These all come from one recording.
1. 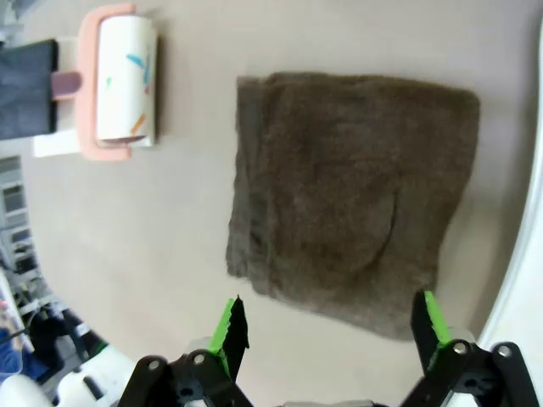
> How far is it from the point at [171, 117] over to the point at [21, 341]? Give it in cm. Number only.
226.0
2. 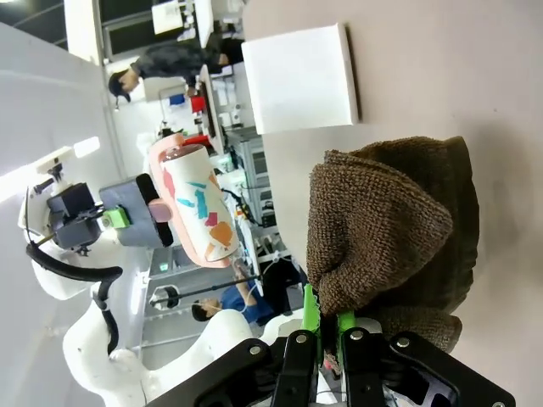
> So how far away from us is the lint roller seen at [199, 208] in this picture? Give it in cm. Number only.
25.6
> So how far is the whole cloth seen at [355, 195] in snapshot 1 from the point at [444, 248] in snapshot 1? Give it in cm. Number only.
6.7
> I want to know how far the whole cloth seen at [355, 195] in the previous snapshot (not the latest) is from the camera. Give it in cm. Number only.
18.6
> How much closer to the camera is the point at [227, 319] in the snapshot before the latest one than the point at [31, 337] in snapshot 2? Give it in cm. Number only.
152.7
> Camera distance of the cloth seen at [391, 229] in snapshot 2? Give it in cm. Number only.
9.9
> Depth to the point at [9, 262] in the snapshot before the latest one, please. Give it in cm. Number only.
139.8
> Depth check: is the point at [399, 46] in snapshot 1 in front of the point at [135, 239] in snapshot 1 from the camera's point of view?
yes
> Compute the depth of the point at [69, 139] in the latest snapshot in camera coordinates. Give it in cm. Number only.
318.2
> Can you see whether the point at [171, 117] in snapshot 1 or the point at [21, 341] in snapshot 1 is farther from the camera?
point at [21, 341] in snapshot 1
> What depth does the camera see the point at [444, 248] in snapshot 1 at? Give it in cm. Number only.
17.1
